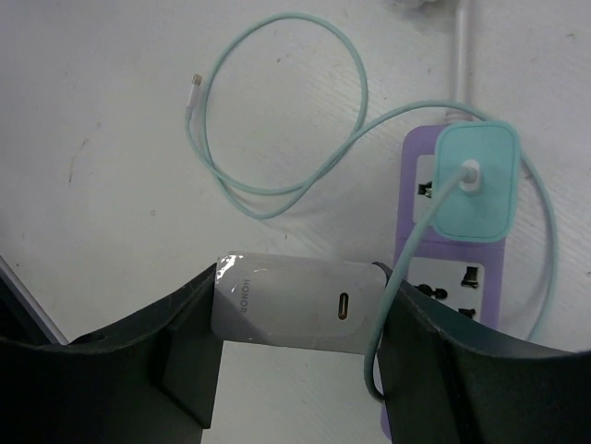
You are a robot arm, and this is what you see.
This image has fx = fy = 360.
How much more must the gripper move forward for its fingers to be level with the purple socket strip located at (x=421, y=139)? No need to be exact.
59 mm
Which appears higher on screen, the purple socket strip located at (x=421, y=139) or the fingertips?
the purple socket strip located at (x=421, y=139)
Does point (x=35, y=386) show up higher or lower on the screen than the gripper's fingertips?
lower
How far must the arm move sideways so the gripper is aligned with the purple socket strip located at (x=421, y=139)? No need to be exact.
57 mm to the right
